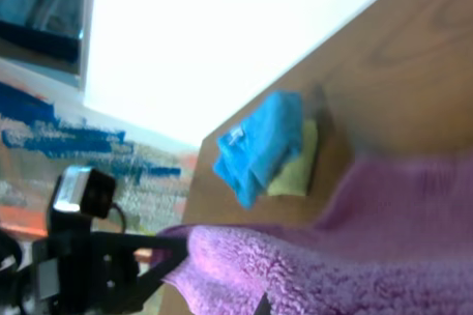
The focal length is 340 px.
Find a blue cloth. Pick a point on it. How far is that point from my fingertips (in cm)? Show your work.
Where the fingertips would meet: pixel (285, 305), depth ≈ 9.5 cm
Blue cloth: pixel (260, 145), depth ≈ 47.3 cm
Ahead = object depth - fingertip depth = 47.3 - 9.5 = 37.8 cm
Right of the fingertips ≈ -3.6 cm
Down from the fingertips ≈ -8.6 cm
Distance = sqrt(ahead^2 + right^2 + down^2) = sqrt(37.8^2 + (-3.6)^2 + (-8.6)^2) = 38.9 cm
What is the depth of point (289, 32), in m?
0.59
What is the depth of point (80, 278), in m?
0.26
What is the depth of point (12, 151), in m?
0.98
